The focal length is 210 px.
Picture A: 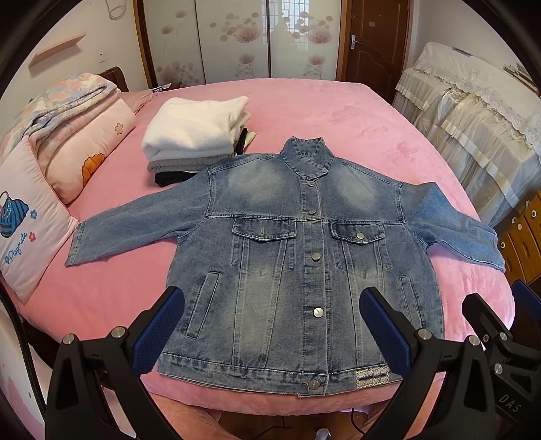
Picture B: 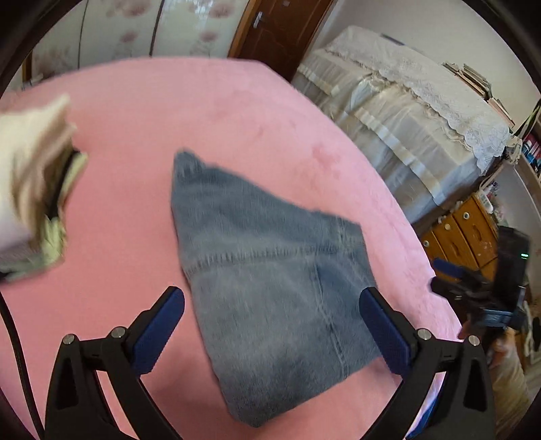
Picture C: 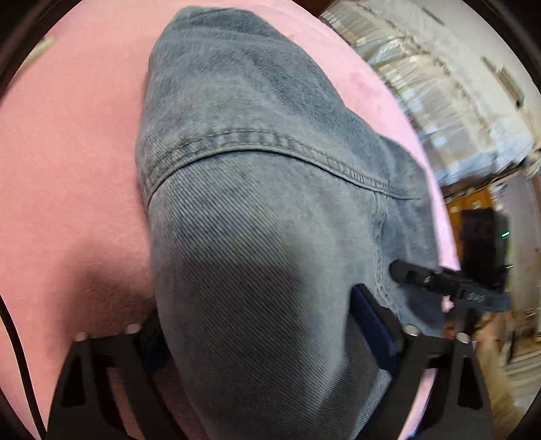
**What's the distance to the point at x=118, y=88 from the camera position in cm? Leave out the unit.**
9.6

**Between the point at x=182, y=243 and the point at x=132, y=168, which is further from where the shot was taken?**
point at x=132, y=168

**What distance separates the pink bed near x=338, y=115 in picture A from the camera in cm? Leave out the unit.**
78.9

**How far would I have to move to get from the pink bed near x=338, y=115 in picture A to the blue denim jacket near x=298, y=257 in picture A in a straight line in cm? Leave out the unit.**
73.4

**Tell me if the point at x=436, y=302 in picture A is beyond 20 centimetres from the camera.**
Yep.

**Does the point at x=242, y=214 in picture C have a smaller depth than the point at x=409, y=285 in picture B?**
Yep.

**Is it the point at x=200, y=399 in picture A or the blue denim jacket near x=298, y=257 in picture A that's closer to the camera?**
point at x=200, y=399 in picture A

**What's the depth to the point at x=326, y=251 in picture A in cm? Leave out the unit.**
38.7

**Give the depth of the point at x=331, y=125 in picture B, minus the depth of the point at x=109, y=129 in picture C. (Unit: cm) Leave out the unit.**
60.5

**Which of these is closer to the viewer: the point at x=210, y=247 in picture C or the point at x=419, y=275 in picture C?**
point at x=210, y=247 in picture C

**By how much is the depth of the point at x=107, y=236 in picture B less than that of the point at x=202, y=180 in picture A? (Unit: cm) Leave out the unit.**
27.0

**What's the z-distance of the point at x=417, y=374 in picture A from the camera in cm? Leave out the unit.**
4.4

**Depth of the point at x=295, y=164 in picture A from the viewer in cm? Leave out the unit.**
54.4

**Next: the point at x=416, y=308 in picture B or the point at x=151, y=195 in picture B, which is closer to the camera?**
point at x=151, y=195 in picture B

